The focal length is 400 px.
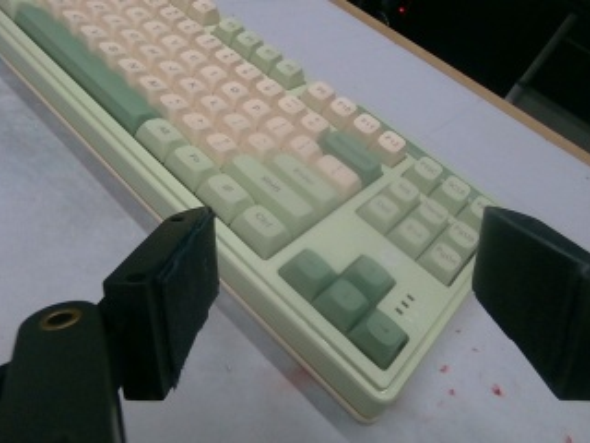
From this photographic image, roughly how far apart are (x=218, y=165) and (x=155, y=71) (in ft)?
0.267

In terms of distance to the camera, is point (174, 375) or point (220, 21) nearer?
point (174, 375)

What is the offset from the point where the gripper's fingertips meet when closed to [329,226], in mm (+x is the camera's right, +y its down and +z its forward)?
(2, -4, 80)

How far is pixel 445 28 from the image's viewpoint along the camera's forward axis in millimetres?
1637

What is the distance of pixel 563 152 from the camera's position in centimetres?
39.1

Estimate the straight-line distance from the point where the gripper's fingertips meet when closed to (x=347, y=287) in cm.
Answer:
5.6

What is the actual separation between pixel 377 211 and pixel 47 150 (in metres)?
0.169

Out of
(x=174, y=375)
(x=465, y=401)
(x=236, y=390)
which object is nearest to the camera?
(x=174, y=375)

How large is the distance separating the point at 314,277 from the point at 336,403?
0.167ft

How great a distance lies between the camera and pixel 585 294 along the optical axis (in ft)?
0.219

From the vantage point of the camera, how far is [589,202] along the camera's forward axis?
1.102ft

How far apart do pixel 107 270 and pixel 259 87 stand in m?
0.134

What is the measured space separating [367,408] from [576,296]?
10.1 cm

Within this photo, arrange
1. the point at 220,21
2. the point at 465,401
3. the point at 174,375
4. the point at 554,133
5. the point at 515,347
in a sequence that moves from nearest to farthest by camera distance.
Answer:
the point at 174,375
the point at 465,401
the point at 515,347
the point at 220,21
the point at 554,133

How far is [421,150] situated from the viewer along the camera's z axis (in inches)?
9.91

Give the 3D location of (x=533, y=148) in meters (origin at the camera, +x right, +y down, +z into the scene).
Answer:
(0.233, -0.071, 0.379)

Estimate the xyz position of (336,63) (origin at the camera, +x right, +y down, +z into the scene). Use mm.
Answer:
(40, -150, 378)

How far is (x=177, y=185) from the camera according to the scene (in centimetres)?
18.6

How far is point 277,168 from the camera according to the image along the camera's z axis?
20.2cm

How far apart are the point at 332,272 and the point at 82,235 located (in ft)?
0.364

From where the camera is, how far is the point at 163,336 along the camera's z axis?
0.236 feet

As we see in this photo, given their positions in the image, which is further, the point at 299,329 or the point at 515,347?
the point at 515,347

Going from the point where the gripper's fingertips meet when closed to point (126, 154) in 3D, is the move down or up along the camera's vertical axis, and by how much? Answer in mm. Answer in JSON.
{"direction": "up", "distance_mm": 39}

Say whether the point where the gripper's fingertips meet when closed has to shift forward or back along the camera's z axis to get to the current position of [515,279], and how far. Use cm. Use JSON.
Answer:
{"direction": "back", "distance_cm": 2.7}

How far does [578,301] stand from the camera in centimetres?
6.8

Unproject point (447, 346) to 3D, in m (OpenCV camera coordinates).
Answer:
(0.075, 0.061, 0.193)

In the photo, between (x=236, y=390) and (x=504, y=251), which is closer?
(x=504, y=251)
